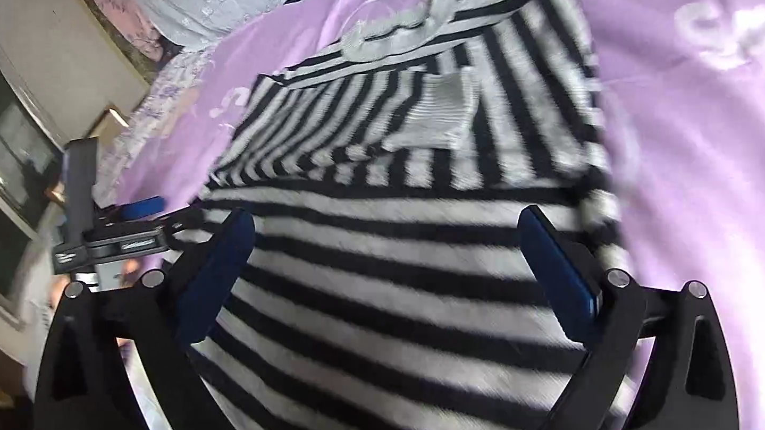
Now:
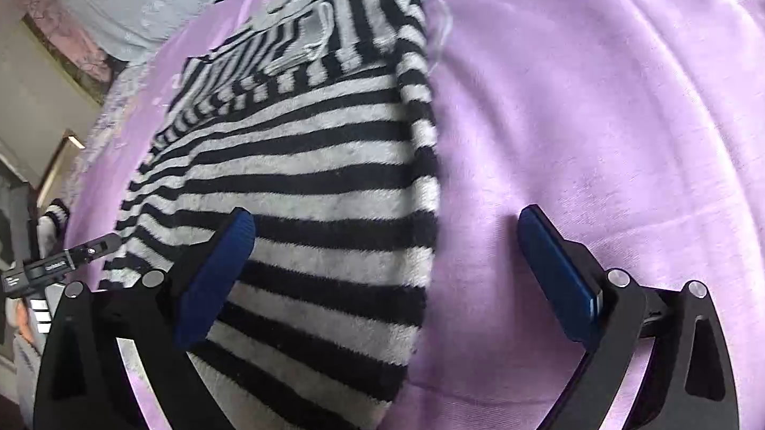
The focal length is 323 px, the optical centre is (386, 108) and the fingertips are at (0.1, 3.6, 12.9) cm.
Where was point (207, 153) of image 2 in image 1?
[298, 243]
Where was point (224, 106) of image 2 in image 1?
[318, 171]
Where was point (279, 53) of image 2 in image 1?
[399, 119]
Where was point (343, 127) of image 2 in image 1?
[519, 282]
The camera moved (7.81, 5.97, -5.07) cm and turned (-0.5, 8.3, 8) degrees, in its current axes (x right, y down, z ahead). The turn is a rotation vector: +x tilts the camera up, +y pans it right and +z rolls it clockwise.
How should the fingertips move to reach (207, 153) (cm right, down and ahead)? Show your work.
In image 1: (298, 243)
Lens distortion: significant, but it mostly cancels in the depth
With the camera's turn undone = (298, 243) rotated by (0.5, -8.3, -8) degrees = (267, 261)
Shift in y = 261 − 153 = 108 px
Pixels from centre = 261 − 108 = 153 px
Depth = (focal length × move down − pixels from centre × move ahead) ÷ shift = (323 × 5.97 − 153 × (-5.07)) ÷ 108 = (1928.31 − (-775.71)) ÷ 108 = 2704.02 ÷ 108 = 25.0 cm
Right of the camera ≈ -15.6 cm
Down from the camera ≈ 4.0 cm
From the fingertips = (right, down, depth) − fingertips = (-15.6, 4.0, 25.0) − (0.1, 3.6, 12.9) = (-15.7, 0.4, 12.1) cm
Between the fingers? no
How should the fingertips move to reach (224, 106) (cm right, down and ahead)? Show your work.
In image 1: (318, 171)
Lens distortion: small
With the camera's turn undone = (318, 171) rotated by (0.5, -8.3, -8) degrees = (277, 183)
Shift in y = 183 − 106 = 77 px
Pixels from centre = 183 − 108 = 75 px
Depth = (focal length × move down − pixels from centre × move ahead) ÷ shift = (323 × 5.97 − 75 × (-5.07)) ÷ 77 = (1928.31 − (-380.25)) ÷ 77 = 2308.56 ÷ 77 = 30.0 cm
Right of the camera ≈ -16.5 cm
Down from the camera ≈ -0.2 cm
From the fingertips = (right, down, depth) − fingertips = (-16.5, -0.2, 30.0) − (0.1, 3.6, 12.9) = (-16.6, -3.8, 17.1) cm
Between the fingers? no
